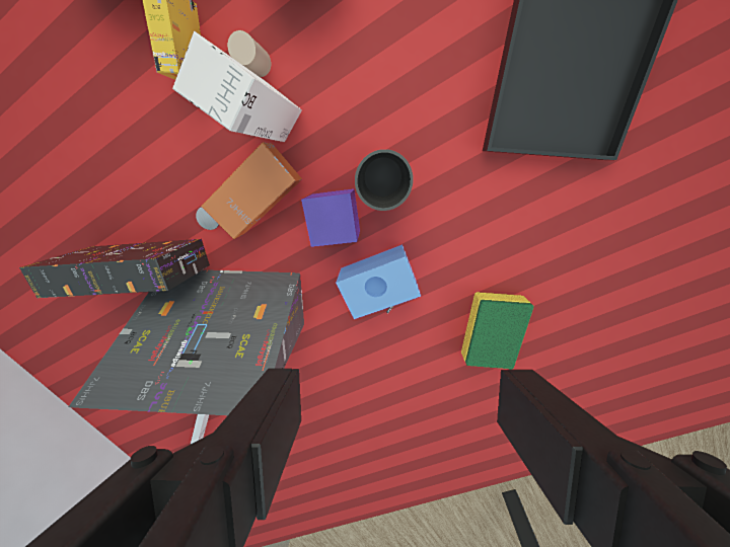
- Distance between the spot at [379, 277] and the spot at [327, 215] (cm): 7.6 centimetres
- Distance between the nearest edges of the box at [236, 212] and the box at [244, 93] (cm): 0.8 centimetres
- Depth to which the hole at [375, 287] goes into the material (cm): 0.7 centimetres
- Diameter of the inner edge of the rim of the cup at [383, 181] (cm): 4.2 centimetres
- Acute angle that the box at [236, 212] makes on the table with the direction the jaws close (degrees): 39 deg
